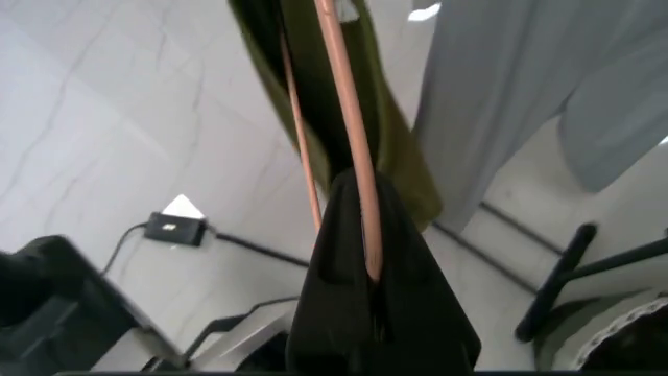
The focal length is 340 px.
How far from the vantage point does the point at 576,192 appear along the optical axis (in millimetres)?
1033

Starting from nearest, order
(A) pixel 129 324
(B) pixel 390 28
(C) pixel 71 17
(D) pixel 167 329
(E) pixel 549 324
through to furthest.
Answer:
(A) pixel 129 324 < (E) pixel 549 324 < (D) pixel 167 329 < (B) pixel 390 28 < (C) pixel 71 17

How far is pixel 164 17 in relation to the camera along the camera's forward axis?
174.4 cm

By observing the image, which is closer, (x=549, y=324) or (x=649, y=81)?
(x=649, y=81)

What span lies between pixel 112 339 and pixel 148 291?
842mm

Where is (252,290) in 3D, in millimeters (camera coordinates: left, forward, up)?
(261, 1086, -331)

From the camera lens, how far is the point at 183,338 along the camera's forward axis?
104.7cm

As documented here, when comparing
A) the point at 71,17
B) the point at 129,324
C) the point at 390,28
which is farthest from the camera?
the point at 71,17

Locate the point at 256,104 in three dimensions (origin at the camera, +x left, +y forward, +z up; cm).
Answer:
(32.2, 141.2, 34.5)

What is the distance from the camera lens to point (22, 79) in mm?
1673

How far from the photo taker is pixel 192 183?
1.291m

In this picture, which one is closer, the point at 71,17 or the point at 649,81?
the point at 649,81

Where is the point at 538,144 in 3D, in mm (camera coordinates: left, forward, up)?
(-694, 1146, 146)

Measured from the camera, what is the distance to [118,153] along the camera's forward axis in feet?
4.585

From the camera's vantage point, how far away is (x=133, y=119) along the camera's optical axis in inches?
57.78

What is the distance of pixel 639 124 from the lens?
54.9 cm

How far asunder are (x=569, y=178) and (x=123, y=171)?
5.316ft

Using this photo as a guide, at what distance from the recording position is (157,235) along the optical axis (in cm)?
116.1

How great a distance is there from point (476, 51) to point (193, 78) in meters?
1.440

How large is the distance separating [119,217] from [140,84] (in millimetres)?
665

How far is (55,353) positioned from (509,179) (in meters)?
1.171

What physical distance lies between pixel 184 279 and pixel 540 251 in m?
1.116

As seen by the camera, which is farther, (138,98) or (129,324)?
(138,98)
